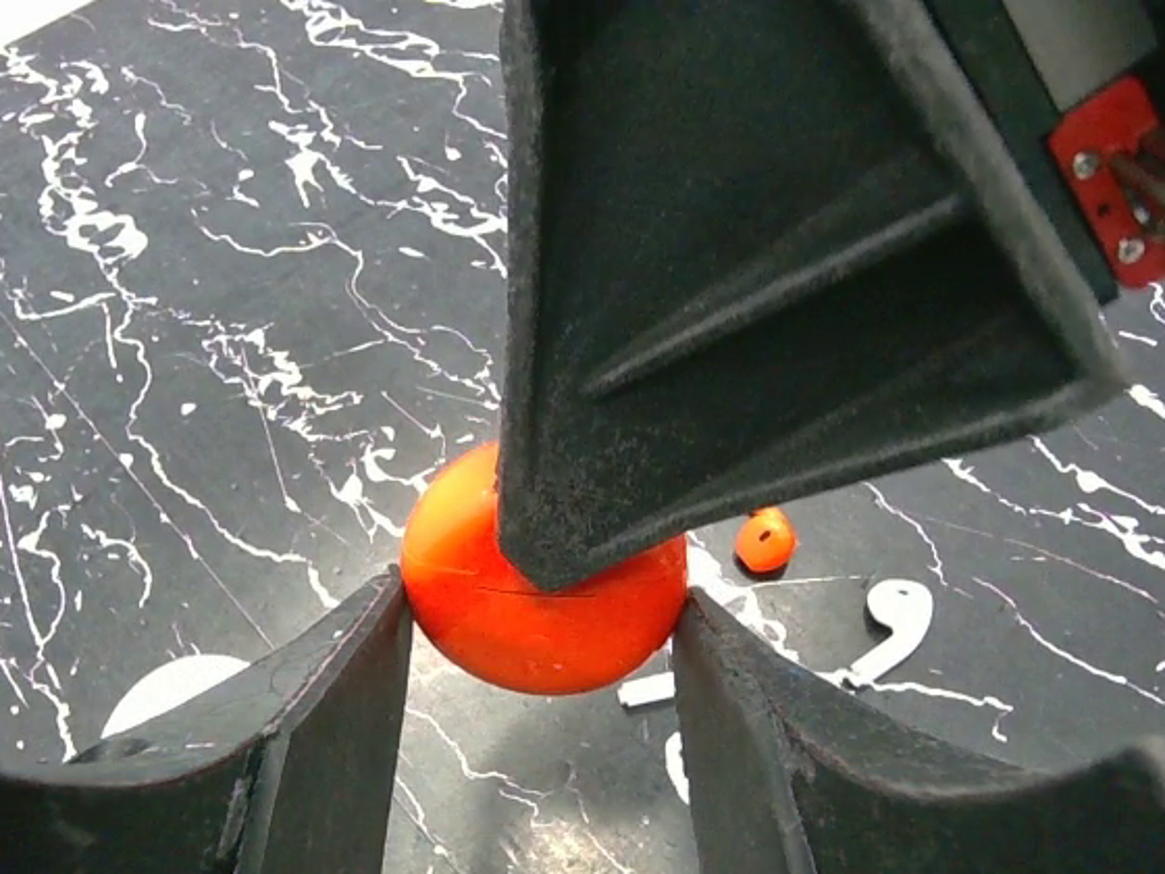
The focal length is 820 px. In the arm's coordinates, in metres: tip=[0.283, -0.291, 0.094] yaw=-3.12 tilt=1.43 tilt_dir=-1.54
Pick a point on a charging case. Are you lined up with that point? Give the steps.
Charging case: pixel (546, 602)
Spot straight below the gripper: (540, 608)
Gap right in the picture ~ 0.003 m
Gap up in the picture ~ -0.006 m
Picture right, in the arm's axes = (cos(yaw), sin(yaw)) = (cos(-3.12), sin(-3.12)) = (-1.000, -0.022)
Picture up, in the arm's axes = (-sin(yaw), cos(yaw)) = (0.022, -1.000)
Move = gap right * picture right + gap up * picture up = 0.003 * (-1.000, -0.022) + (-0.006) * (0.022, -1.000) = (-0.003, 0.006) m
Target = tip + move = (0.283, -0.291) + (-0.003, 0.006) = (0.280, -0.285) m
Length of the move = sqrt((-0.003)**2 + 0.006**2) = 0.007 m
Lined up (within 0.02 m)? 0.007 < 0.02, so yes
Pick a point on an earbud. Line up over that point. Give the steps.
Earbud: pixel (764, 544)
Spot straight below the gripper: (540, 608)
Gap right in the picture ~ 0.058 m
Gap up in the picture ~ 0.051 m
Picture right, in the arm's axes = (cos(yaw), sin(yaw)) = (cos(-3.12), sin(-3.12)) = (-1.000, -0.022)
Picture up, in the arm's axes = (-sin(yaw), cos(yaw)) = (0.022, -1.000)
Move = gap right * picture right + gap up * picture up = 0.058 * (-1.000, -0.022) + 0.051 * (0.022, -1.000) = (-0.057, -0.052) m
Target = tip + move = (0.283, -0.291) + (-0.057, -0.052) = (0.226, -0.343) m
Length of the move = sqrt((-0.057)**2 + (-0.052)**2) = 0.077 m
Lined up already (within 0.02 m)? 0.077 >= 0.02, so no
